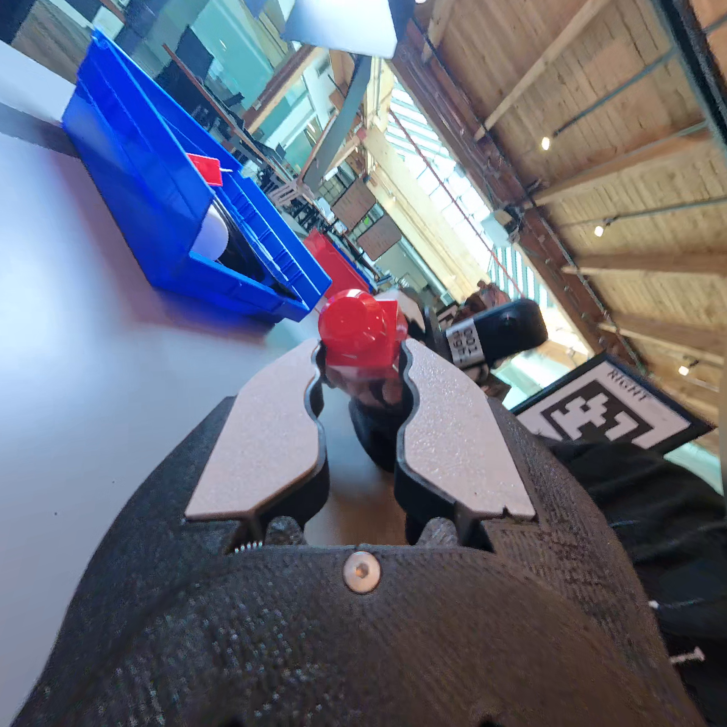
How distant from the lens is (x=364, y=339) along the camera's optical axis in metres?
0.124

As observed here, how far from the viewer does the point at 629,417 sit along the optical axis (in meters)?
0.660

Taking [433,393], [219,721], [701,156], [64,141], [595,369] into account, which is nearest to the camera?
[219,721]

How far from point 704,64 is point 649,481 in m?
2.813

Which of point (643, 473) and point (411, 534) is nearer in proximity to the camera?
point (411, 534)

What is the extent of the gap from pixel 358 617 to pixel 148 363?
0.228 meters

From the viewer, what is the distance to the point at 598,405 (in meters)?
0.702

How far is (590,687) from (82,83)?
543 millimetres

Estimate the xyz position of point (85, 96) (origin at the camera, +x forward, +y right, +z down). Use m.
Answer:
(0.320, -0.292, -0.280)

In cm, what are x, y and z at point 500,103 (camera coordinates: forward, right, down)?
(355.5, 159.1, -302.6)

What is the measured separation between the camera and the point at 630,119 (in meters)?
2.752

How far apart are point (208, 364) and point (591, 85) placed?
4.252 meters

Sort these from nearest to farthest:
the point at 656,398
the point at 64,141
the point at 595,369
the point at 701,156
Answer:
the point at 64,141 < the point at 656,398 < the point at 595,369 < the point at 701,156

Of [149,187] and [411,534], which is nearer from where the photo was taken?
[149,187]

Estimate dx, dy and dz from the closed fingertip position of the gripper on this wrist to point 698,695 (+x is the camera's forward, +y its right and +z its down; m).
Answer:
(0.060, 0.224, 0.231)

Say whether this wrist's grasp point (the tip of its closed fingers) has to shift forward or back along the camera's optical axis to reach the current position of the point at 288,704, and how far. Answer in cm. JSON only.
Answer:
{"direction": "back", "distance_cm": 10.7}

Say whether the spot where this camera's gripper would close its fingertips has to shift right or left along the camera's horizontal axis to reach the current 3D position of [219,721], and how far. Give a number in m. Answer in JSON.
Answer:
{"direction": "left", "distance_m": 0.017}

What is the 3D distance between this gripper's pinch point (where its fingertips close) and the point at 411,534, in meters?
0.281

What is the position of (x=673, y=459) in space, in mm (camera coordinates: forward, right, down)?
(4029, 4099, 1268)

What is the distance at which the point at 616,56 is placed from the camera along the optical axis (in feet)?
8.175

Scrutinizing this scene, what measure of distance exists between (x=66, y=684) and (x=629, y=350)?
21.428 feet

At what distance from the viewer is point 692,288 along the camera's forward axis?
3468mm

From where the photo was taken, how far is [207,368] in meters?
0.259

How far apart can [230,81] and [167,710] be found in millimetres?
6545

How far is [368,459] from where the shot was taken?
38.9cm

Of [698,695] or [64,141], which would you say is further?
[64,141]

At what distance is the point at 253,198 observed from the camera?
0.491 m
